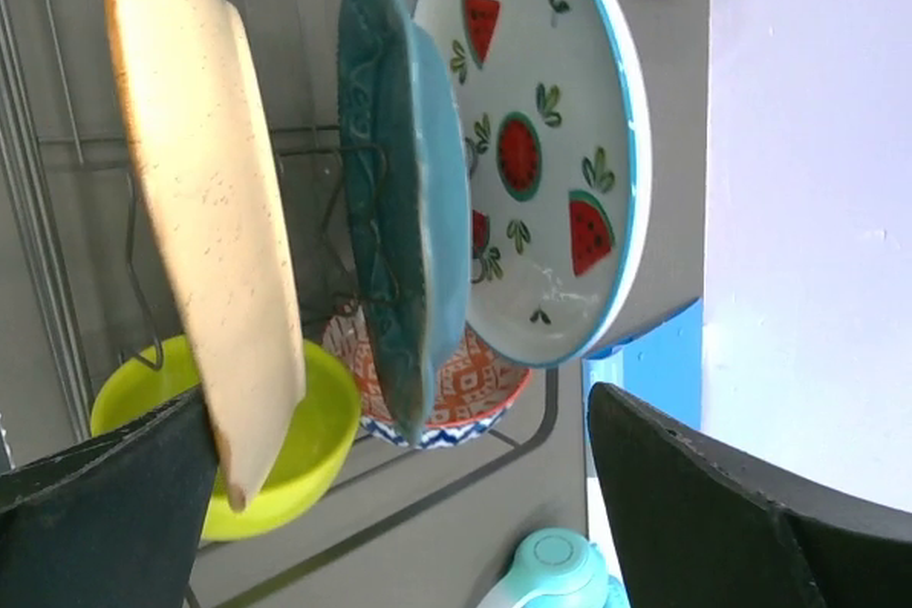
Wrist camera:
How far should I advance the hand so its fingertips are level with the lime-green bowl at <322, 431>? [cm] 3.9cm.
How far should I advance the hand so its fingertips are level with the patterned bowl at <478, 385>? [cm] 10.8cm.
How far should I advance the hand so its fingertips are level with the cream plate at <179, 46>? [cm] 3.6cm.
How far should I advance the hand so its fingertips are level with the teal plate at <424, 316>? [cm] 4.2cm.
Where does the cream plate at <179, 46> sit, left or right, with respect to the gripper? Left.
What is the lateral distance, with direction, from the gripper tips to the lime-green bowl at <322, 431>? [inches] Left 1.4in.
